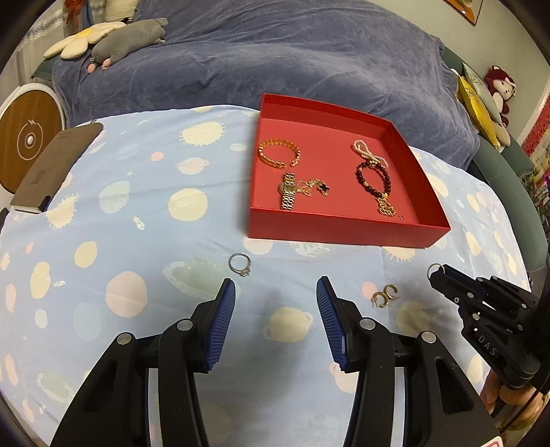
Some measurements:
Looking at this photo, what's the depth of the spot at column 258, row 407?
Around 12.5 centimetres.
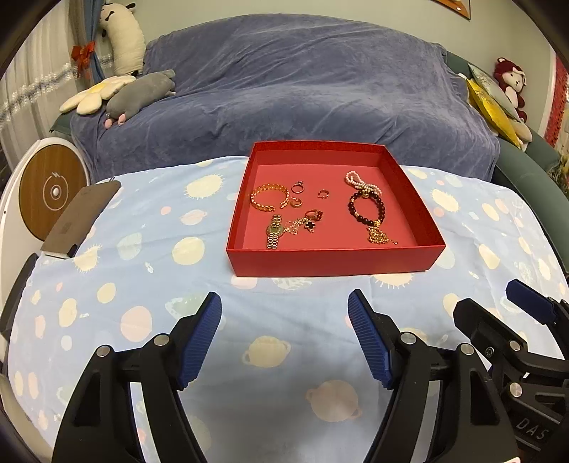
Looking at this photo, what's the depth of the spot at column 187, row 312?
Around 21.0 centimetres.
